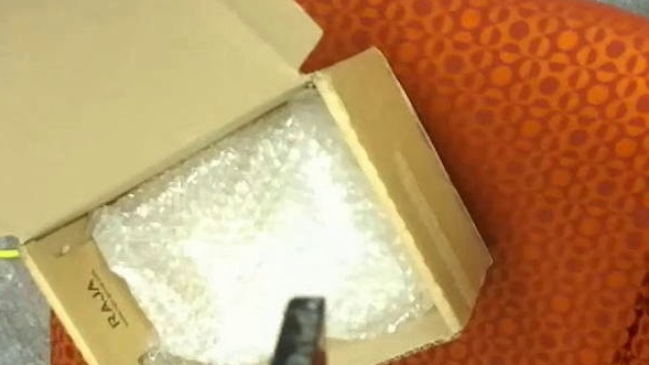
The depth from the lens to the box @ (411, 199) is 42.4cm.
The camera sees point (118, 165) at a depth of 45.2cm.
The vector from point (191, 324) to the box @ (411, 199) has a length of 17.9cm.
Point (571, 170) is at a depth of 47.9cm.
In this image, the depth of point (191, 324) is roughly 51.6cm.
